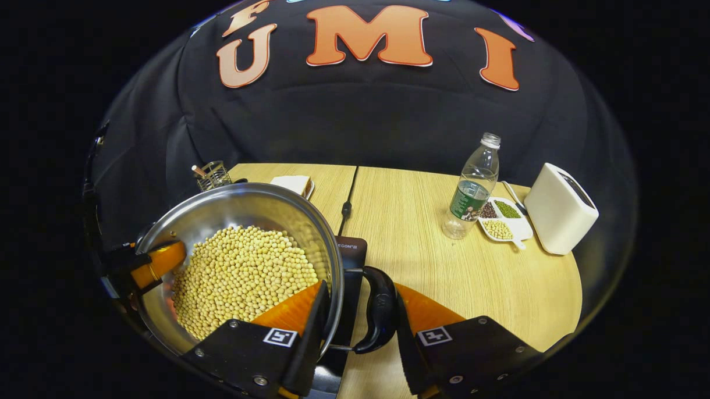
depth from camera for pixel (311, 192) 45.7 centimetres.
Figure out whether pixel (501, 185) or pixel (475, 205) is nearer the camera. Pixel (475, 205).
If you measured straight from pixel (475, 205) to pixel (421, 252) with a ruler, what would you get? 12.9 centimetres.
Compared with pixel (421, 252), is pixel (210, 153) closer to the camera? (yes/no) No.
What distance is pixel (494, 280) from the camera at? 23.3 centimetres.
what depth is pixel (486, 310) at 19.1 centimetres.
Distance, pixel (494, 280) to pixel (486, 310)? 6.7 centimetres.
